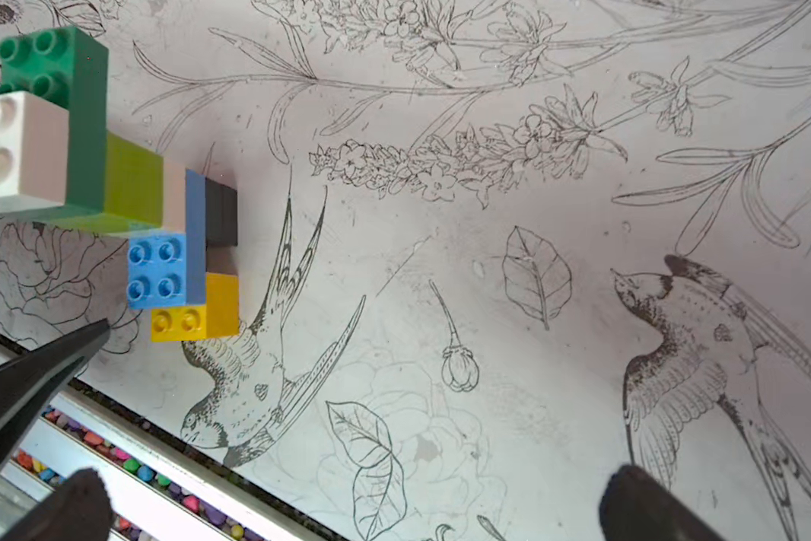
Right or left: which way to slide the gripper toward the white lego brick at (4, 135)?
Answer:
left
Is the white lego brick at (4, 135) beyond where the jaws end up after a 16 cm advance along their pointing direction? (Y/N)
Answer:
N
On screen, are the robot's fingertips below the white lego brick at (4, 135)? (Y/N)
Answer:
Y
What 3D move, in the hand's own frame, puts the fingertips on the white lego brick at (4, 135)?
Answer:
11.3 cm to the left; 3.4 cm up; 9.2 cm forward
